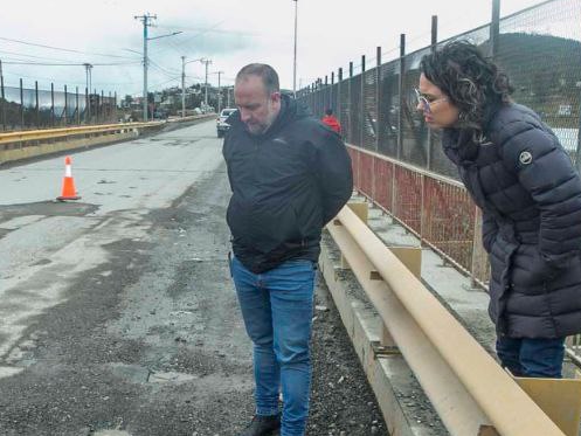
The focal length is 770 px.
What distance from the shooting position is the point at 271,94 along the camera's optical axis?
3975 mm

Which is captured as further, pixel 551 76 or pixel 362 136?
pixel 362 136

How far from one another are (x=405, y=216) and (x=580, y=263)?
544 centimetres

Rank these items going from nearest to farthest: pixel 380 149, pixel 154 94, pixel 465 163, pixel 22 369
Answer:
pixel 465 163 < pixel 22 369 < pixel 380 149 < pixel 154 94

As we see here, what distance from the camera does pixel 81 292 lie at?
6.87 m

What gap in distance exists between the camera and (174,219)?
1133 centimetres

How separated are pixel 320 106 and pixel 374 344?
2005cm

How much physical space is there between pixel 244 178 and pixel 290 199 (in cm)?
27

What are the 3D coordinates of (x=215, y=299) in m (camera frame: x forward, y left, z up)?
(6.84, 0.68, -0.74)

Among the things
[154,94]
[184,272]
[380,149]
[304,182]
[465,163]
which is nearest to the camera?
[465,163]

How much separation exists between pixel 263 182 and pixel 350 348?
208 centimetres

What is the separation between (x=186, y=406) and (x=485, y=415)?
7.65 ft

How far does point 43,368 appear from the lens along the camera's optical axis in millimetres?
4926

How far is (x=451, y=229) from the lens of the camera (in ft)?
22.2

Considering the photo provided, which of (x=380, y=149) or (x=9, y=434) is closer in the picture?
(x=9, y=434)

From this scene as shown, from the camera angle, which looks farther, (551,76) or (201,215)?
(201,215)

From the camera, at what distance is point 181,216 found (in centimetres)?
1158

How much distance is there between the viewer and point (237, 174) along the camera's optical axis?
13.2 ft

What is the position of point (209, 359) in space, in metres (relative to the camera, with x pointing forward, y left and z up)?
(5.27, 0.57, -0.99)

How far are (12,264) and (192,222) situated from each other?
11.6 ft

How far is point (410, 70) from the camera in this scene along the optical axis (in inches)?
376

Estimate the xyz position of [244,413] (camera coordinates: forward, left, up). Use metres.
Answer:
(4.38, 0.27, -1.14)

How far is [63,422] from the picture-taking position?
414cm
